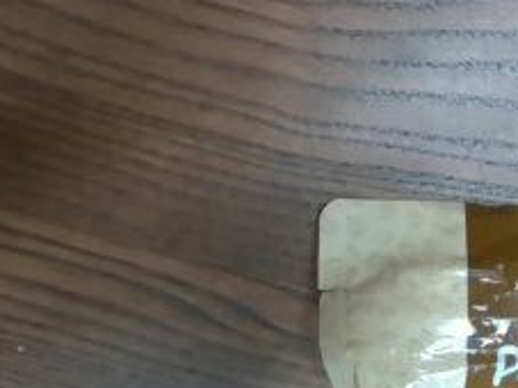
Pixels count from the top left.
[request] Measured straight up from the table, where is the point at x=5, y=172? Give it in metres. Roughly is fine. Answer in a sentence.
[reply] Its height is 0.00 metres.
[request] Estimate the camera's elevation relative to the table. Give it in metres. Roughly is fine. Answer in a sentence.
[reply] It's 0.22 metres up.
